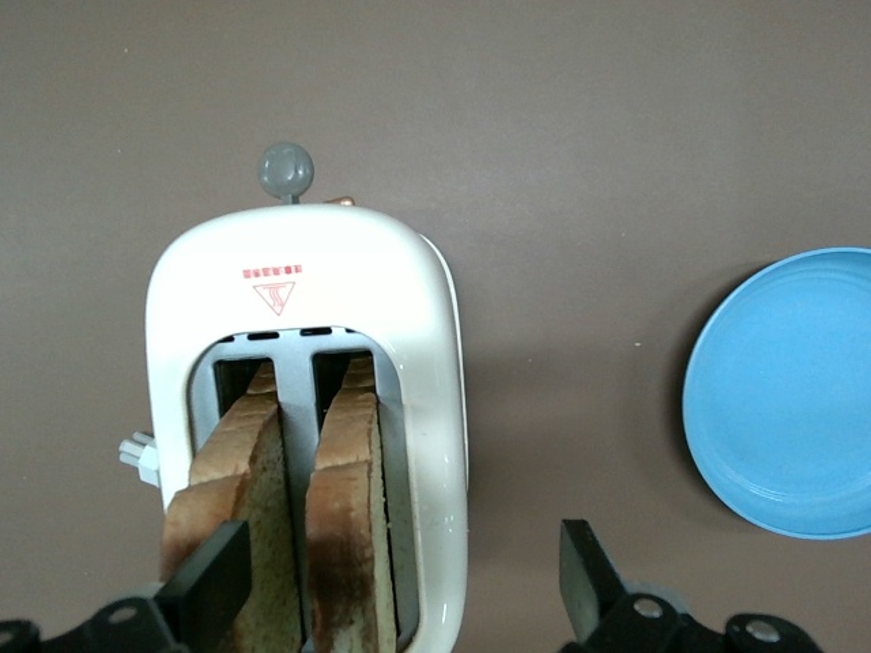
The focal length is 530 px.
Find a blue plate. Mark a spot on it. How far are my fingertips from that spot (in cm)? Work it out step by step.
Where the fingertips would meet: at (406, 531), depth ≈ 16.4 cm
Blue plate: at (779, 373), depth ≈ 36.6 cm
Forward = object depth − fingertip depth = 36.6 − 16.4 = 20.2 cm
Right of the fingertips ≈ 24.8 cm
Down from the fingertips ≈ -3.4 cm
Straight-line distance = √(forward² + right² + down²) = √(20.2² + 24.8² + (-3.4)²) = 32.2 cm
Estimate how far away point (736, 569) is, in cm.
38.6
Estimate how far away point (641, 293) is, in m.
0.366
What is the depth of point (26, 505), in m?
0.390
